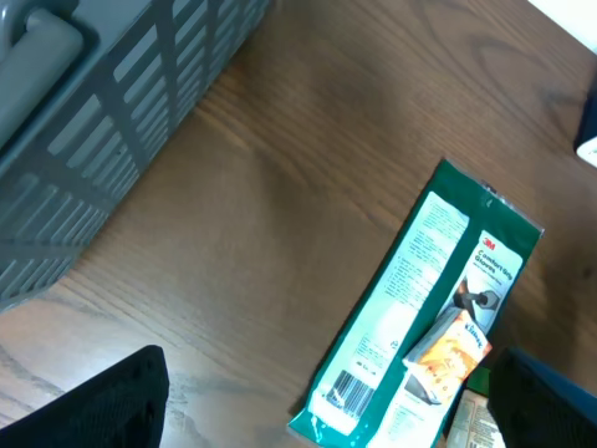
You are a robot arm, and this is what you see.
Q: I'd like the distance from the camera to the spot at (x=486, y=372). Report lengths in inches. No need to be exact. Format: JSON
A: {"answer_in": 15}
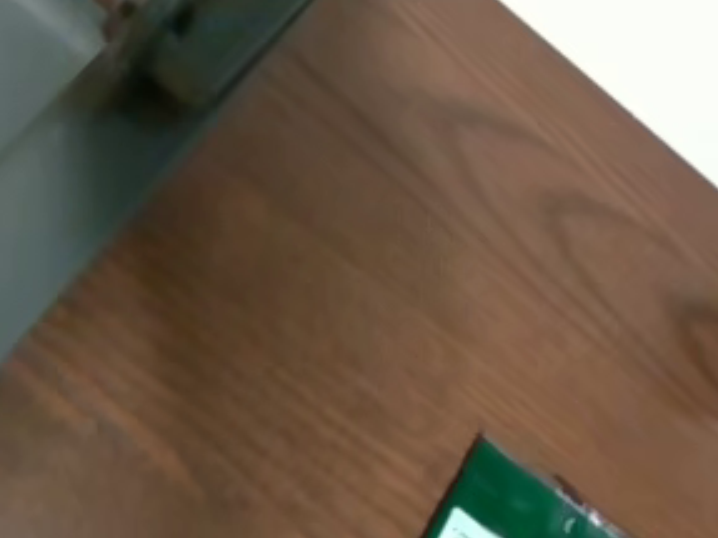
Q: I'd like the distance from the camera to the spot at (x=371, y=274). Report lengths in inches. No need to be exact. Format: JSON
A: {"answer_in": 17}
